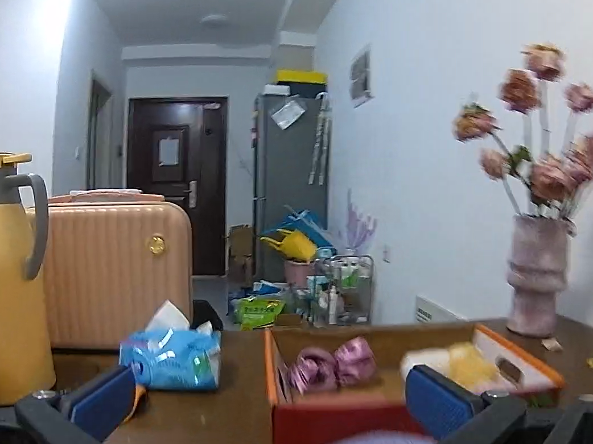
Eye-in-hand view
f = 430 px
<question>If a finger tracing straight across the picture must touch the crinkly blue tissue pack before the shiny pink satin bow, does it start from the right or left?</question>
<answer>left</answer>
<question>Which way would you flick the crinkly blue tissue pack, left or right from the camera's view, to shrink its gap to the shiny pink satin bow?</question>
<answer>right</answer>
